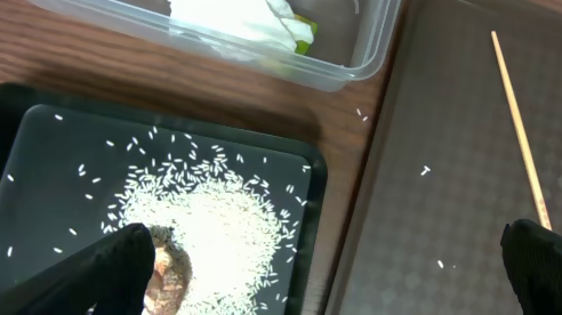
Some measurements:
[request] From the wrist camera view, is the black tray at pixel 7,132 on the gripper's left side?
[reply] yes
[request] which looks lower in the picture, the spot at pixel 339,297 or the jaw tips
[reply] the spot at pixel 339,297
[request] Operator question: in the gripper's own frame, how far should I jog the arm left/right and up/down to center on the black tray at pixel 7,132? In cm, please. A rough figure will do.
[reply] 26 centimeters left, then 8 centimeters down
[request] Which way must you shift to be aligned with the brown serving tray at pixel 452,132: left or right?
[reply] right
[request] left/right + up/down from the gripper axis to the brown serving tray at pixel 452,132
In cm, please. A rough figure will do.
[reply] 12 centimeters right, then 10 centimeters down
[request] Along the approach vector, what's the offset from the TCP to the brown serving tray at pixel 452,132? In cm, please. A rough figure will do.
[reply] 24 centimeters
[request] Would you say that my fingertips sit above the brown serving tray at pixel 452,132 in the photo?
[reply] no
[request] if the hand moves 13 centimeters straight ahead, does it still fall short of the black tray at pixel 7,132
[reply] yes
